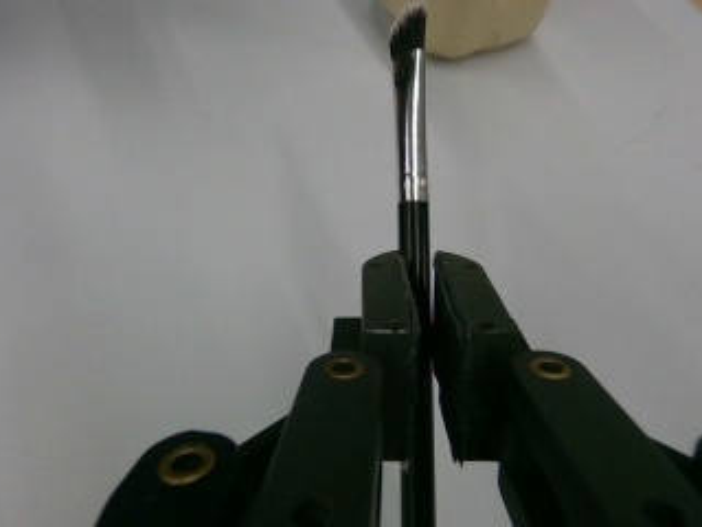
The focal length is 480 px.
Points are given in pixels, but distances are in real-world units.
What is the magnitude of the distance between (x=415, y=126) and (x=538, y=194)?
14.5 cm

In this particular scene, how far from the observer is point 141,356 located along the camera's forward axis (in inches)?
6.86

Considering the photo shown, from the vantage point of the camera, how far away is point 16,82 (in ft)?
0.77

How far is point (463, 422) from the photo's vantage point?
0.251 feet

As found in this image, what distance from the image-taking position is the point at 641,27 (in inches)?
11.42

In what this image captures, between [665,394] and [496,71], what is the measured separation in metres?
0.18

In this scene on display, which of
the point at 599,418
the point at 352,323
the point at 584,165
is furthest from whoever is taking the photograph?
the point at 584,165

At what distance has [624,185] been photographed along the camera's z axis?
0.23 metres

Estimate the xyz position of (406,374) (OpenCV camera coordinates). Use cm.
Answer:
(0.9, 1.7, 7.4)

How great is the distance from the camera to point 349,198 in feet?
0.70

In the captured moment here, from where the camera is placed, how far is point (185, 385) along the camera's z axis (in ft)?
0.56

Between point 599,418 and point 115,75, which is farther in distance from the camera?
point 115,75

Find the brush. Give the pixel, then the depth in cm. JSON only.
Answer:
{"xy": [411, 141], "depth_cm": 9.6}

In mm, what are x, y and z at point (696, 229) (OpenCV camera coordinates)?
(163, -16, 215)

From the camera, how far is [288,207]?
20.9 centimetres

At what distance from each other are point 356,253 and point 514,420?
0.13 metres

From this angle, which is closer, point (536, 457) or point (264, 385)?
point (536, 457)

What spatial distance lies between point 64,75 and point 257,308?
16.1cm
